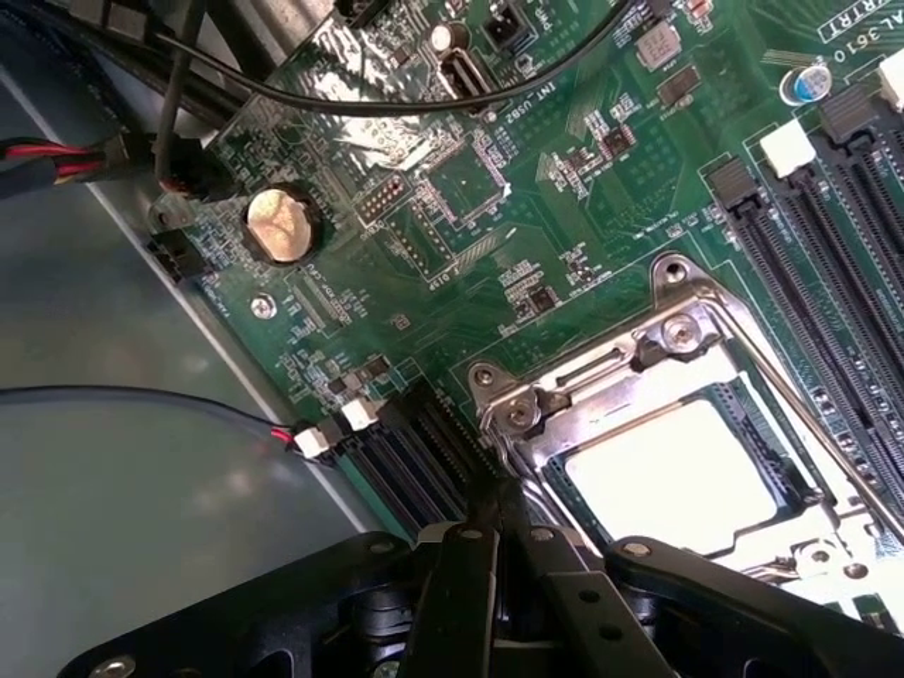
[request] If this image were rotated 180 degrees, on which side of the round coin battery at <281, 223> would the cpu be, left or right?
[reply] Left.
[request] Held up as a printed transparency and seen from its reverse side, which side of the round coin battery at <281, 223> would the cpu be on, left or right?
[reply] Left.
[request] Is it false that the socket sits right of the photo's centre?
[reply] No.
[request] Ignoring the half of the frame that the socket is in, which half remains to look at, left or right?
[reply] Left.
